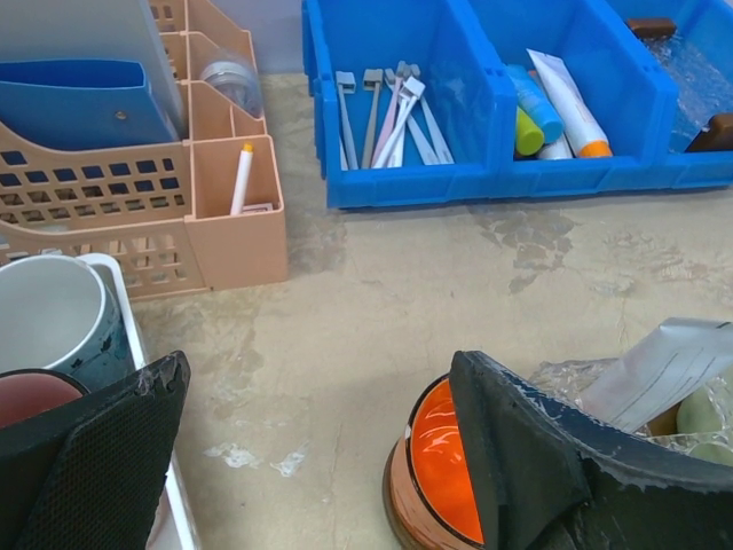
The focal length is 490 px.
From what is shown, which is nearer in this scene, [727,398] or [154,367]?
[154,367]

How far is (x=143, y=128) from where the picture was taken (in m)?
0.36

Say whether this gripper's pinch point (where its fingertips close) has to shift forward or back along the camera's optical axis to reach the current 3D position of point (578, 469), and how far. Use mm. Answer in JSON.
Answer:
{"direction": "back", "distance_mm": 70}

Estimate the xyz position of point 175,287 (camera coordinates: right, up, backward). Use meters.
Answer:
(-0.155, -0.010, -0.395)

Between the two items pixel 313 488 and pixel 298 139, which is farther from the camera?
pixel 298 139

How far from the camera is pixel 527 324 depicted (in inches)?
16.43

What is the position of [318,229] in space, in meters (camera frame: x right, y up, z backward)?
(-0.044, 0.042, -0.458)

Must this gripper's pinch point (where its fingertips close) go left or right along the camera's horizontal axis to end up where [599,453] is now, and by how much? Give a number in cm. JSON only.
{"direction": "right", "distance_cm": 4.7}

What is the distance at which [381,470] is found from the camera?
0.34 m

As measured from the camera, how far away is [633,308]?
0.44 m

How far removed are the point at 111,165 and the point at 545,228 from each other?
0.39 metres

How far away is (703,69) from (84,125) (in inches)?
24.06

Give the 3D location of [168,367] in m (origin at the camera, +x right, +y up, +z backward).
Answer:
(-0.053, -0.025, -0.130)

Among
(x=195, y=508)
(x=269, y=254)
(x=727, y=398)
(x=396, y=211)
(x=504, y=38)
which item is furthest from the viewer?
(x=504, y=38)

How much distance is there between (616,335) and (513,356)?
0.10 metres

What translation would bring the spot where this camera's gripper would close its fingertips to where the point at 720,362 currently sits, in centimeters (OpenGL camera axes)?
(16.9, -1.3, -7.3)

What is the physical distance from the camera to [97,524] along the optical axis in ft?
0.31

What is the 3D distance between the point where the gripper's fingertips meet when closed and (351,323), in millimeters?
256

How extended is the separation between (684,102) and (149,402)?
0.57m

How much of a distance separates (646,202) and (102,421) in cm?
55.1

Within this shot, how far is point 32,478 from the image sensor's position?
0.246 feet

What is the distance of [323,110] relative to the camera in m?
0.40

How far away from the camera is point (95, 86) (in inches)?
12.83

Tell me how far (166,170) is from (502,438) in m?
0.37

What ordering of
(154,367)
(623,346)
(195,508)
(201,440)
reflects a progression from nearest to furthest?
(154,367) → (195,508) → (201,440) → (623,346)

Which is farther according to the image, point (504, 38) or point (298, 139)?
point (504, 38)

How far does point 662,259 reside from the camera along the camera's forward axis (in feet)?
1.55
